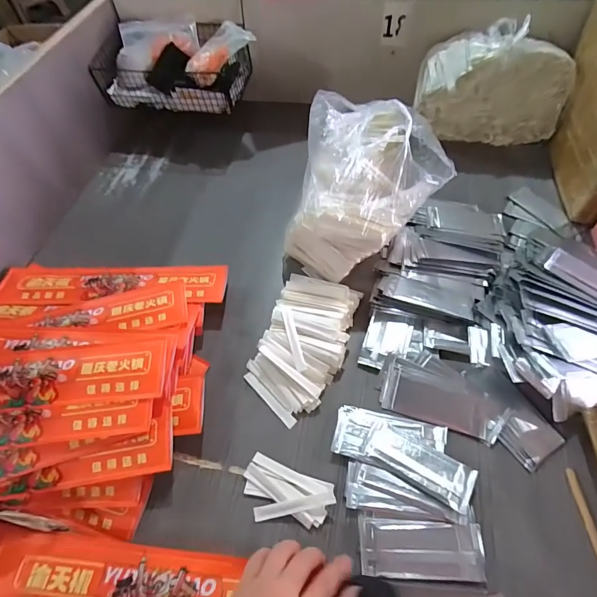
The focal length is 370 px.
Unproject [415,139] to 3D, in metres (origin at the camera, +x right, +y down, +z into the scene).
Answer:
(0.172, -0.234, 0.549)

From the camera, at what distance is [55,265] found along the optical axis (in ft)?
1.952

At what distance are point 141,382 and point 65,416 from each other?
90mm

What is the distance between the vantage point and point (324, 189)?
47.7 centimetres

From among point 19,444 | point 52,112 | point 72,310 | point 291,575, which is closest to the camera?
point 291,575

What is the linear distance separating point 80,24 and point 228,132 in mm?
299

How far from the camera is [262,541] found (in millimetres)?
400

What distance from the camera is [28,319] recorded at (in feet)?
1.673

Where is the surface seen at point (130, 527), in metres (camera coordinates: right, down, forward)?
(-0.184, 0.252, 0.410)

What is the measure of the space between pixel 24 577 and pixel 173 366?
243 millimetres

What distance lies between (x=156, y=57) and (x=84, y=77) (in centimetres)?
13.4

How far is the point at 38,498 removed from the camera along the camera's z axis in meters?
0.424

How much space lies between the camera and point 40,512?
0.427 meters

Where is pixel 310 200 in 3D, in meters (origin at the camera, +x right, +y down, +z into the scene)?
(0.015, -0.129, 0.495)

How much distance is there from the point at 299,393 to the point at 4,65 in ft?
2.791

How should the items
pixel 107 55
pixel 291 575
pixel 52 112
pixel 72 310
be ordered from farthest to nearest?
pixel 107 55 → pixel 52 112 → pixel 72 310 → pixel 291 575

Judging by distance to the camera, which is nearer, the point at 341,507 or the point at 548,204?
the point at 341,507

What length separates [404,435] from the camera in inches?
17.40

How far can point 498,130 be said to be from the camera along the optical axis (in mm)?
716

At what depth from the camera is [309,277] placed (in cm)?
56.6

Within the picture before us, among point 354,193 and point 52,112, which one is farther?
point 52,112

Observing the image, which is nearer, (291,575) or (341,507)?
(291,575)

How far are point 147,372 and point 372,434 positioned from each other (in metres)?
0.274
